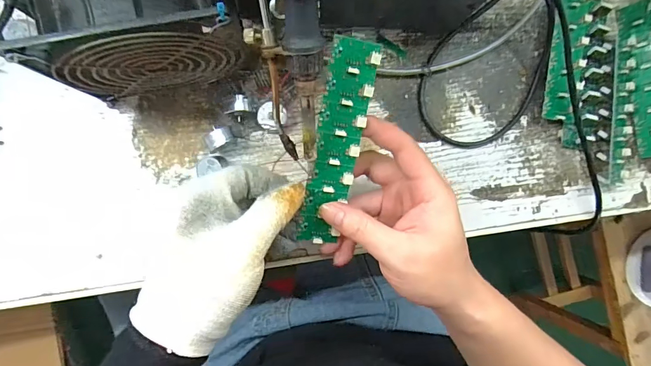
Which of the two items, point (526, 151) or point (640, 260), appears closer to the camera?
point (526, 151)

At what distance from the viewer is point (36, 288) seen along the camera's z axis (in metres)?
0.303

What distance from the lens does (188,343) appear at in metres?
0.212

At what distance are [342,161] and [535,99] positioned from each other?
0.204 m

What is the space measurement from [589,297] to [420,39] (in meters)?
0.937

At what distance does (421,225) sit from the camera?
25.2 centimetres

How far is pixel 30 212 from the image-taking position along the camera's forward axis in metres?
0.306

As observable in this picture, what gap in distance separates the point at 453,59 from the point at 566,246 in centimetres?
85.6

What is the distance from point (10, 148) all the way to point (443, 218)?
1.068 feet

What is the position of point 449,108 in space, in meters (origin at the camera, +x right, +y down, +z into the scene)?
(0.110, -0.066, 0.342)

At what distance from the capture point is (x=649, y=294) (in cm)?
67.4

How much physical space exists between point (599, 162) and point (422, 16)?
0.666 feet

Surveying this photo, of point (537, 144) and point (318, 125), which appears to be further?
point (537, 144)

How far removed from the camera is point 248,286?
0.732ft

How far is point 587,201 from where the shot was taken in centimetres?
34.6

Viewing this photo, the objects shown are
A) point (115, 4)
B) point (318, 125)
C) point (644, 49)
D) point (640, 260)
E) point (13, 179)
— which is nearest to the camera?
point (115, 4)

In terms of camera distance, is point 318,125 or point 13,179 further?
point 13,179

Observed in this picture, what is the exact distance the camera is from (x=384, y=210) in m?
0.291

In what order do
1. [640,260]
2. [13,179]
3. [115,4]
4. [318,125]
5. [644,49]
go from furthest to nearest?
1. [640,260]
2. [644,49]
3. [13,179]
4. [318,125]
5. [115,4]

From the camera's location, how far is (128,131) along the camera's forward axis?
1.023 ft

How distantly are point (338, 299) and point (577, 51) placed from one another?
13.60 inches

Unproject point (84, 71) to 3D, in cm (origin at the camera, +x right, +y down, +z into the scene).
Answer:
(-14.6, -6.7, 23.8)

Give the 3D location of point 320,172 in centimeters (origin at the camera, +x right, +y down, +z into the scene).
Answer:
(-0.3, -0.7, 26.3)
